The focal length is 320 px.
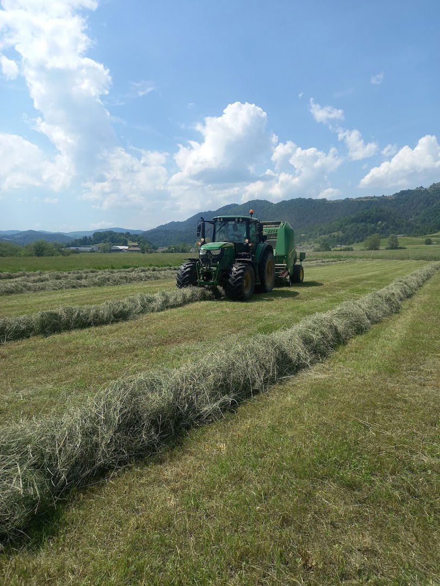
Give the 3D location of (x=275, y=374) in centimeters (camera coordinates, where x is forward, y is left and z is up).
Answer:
(423, -73, -107)

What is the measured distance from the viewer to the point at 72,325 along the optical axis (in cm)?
682

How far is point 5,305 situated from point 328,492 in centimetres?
1023

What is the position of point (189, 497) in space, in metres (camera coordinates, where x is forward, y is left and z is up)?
(2.21, 0.21, -1.40)

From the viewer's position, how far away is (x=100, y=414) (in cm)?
281

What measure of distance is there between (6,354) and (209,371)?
3.75 m

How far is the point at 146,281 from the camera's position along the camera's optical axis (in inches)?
650

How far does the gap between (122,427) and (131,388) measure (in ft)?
1.35

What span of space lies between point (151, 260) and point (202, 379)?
3235cm

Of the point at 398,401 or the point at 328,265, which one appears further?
the point at 328,265

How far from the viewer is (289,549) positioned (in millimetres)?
1836

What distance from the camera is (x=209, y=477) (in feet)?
7.82

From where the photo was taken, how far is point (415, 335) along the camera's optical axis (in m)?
6.13

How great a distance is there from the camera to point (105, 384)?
13.0 feet

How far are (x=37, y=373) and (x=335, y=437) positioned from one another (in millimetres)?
3901

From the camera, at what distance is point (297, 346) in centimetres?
478

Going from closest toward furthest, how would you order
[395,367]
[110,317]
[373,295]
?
[395,367], [110,317], [373,295]

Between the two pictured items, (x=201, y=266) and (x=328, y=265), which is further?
(x=328, y=265)

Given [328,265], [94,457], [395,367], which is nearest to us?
[94,457]

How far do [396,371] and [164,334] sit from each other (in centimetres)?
392

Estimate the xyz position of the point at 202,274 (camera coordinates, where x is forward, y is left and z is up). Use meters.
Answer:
(9.88, 0.54, 0.57)

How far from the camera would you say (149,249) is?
69.3m

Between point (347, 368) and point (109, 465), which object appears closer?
point (109, 465)
